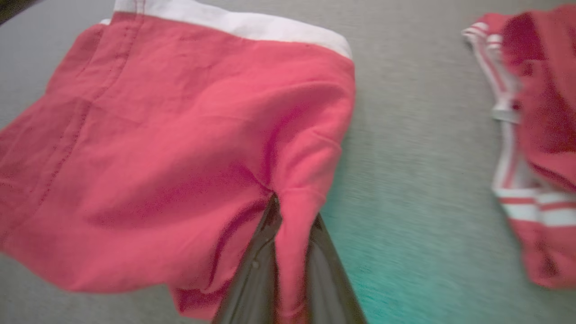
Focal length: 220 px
Tell me how much more distant point (402, 156) is than point (432, 284). Measure in centimeters. Roughly is fine.
Answer:
About 3 centimeters.
Farther one, point (518, 210) or point (433, 38)?
Answer:
Point (433, 38).
Point (442, 191) is less than 20 centimeters from camera, true? Reply YES or NO.
Answer:
YES.
Roughly how far is point (432, 284) from point (433, 38) in the actual scene in centimeters? Roughly is fine.
Answer:
About 19 centimeters.
If I drew a straight line from point (518, 210) to point (471, 275), how long would it be in centimeters? Roughly is fine.
Answer:
About 4 centimeters.
Looking at this photo, what's the depth of point (471, 275) in centimeters? Roughly is fine.
Answer:
About 10 centimeters.
camera to point (453, 261) distance pls
Measure in centimeters. Roughly is fine.
Answer:
About 11 centimeters.
